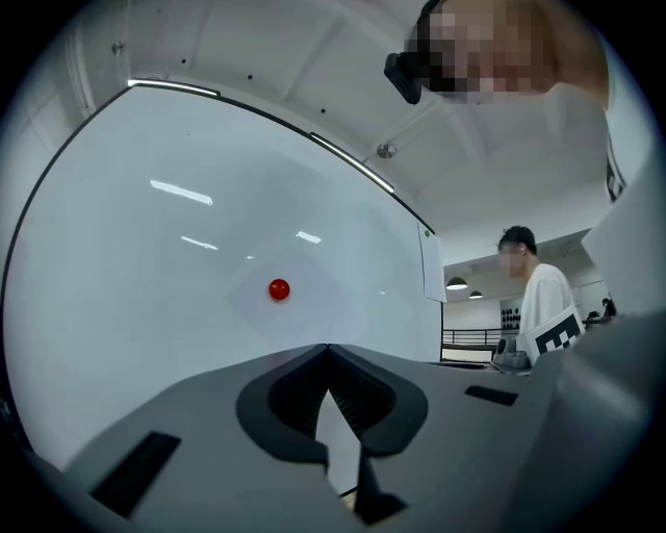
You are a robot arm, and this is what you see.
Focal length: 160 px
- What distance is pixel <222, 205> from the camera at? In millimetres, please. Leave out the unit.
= 191
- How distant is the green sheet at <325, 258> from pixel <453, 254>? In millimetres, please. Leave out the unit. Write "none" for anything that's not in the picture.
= none
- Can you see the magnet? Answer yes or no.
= yes
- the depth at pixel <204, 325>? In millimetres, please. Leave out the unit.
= 153
